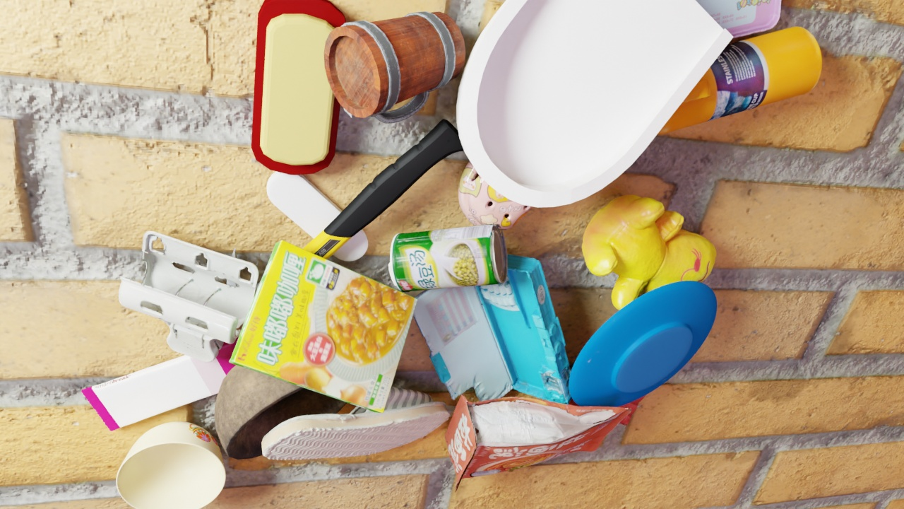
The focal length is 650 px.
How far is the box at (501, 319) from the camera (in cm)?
81.9
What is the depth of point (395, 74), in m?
0.571
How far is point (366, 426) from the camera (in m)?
0.769
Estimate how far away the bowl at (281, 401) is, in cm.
74.5
